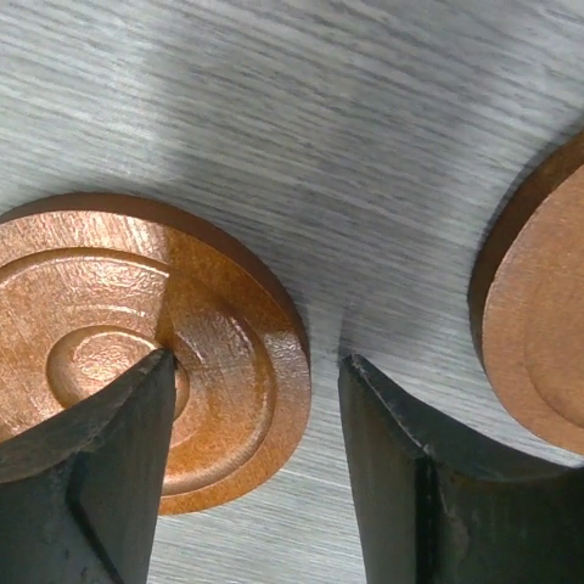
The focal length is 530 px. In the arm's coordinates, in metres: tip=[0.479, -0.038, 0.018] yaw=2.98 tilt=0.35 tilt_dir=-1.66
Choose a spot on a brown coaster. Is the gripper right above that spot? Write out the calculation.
Brown coaster: pixel (95, 279)
Where the gripper would land: (255, 362)
Gap right in the image: about -0.040 m
Gap up in the image: about 0.029 m
Image right, in the arm's axes = (cos(yaw), sin(yaw)) = (cos(2.98), sin(2.98)) = (-0.987, 0.161)
Image up, in the arm's axes = (-sin(yaw), cos(yaw)) = (-0.161, -0.987)
Move = gap right * image right + gap up * image up = -0.040 * (-0.987, 0.161) + 0.029 * (-0.161, -0.987) = (0.035, -0.035) m
New position = tip + move = (0.479, -0.038) + (0.035, -0.035) = (0.514, -0.073) m
Length of the move = sqrt(0.035^2 + (-0.035)^2) = 0.049 m
Lined up (within 0.02 m)? 0.049 >= 0.02, so no
